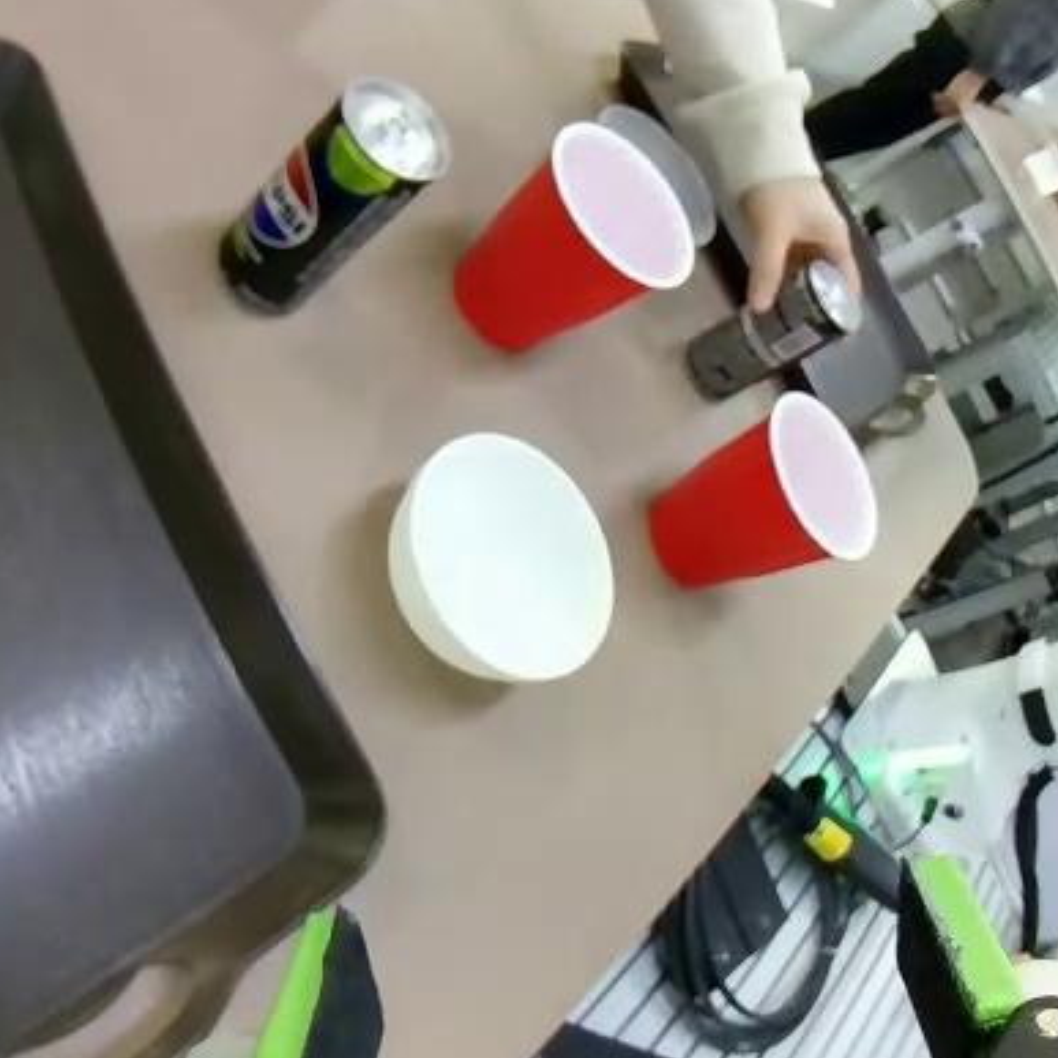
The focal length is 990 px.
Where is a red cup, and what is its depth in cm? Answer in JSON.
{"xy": [594, 231], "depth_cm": 51.0}
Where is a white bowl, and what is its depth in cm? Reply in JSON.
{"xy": [504, 578], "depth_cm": 47.7}
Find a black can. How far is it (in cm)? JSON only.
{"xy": [381, 143], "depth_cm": 36.8}
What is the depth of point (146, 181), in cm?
42.5
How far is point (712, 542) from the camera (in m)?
0.563
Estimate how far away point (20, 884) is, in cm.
29.2
